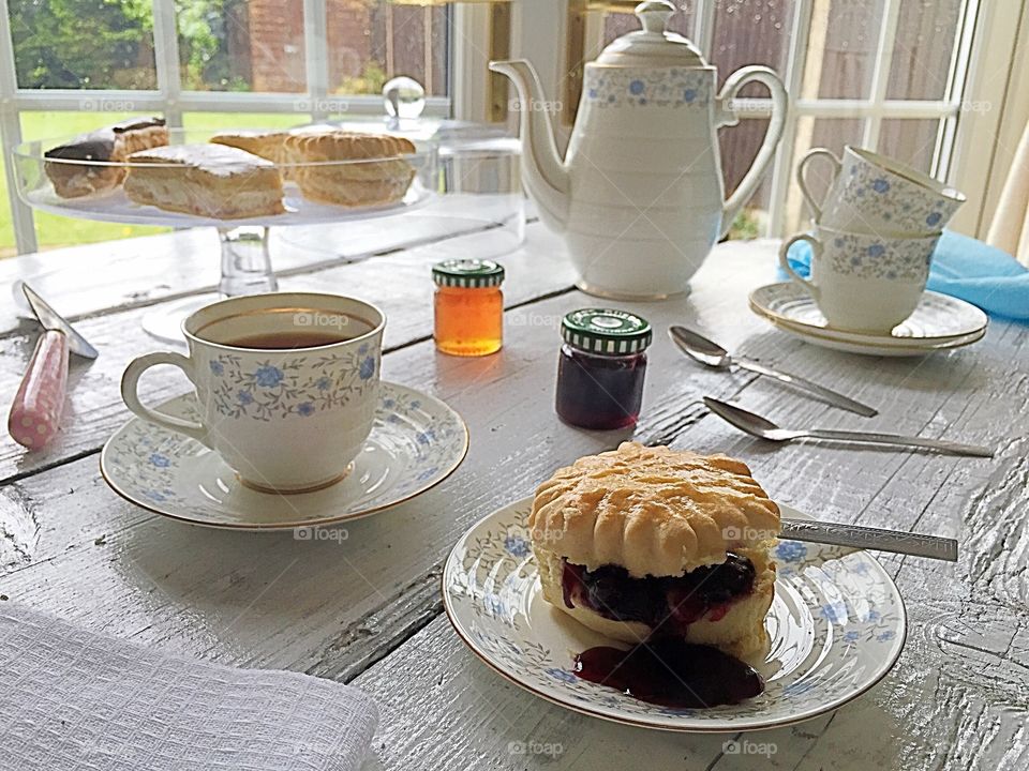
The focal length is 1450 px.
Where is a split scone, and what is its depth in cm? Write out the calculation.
Position in the image: (658, 547)
Edges: (532, 511), (774, 579)
Size in the image = sqrt((774 - 532)**2 + (579 - 511)**2) = 251 px
Physical size ~ 8.7 cm
Distance from the camera = focal length * physical size / size in the image = 1450 * 8.7 / 251 = 50.3 cm
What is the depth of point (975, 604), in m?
0.538
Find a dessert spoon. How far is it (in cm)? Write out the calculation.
Position in the image: (829, 435)
Edges: (704, 403), (992, 454)
Size in the image = sqrt((992 - 704)**2 + (454 - 403)**2) = 292 px
Physical size ~ 13.5 cm
Distance from the camera = focal length * physical size / size in the image = 1450 * 13.5 / 292 = 67.0 cm
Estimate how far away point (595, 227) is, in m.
0.881
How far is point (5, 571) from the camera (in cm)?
53.9
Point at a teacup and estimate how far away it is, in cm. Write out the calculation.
Position in the image: (278, 384)
Edges: (121, 391), (378, 380)
Size in the image = sqrt((378 - 121)**2 + (391 - 380)**2) = 257 px
Physical size ~ 10.3 cm
Distance from the camera = focal length * physical size / size in the image = 1450 * 10.3 / 257 = 58.1 cm
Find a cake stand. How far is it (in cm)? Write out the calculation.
Position in the image: (230, 231)
Edges: (21, 199), (427, 202)
Size in the image = sqrt((427 - 21)**2 + (202 - 199)**2) = 406 px
Physical size ~ 23.1 cm
Distance from the camera = focal length * physical size / size in the image = 1450 * 23.1 / 406 = 82.5 cm
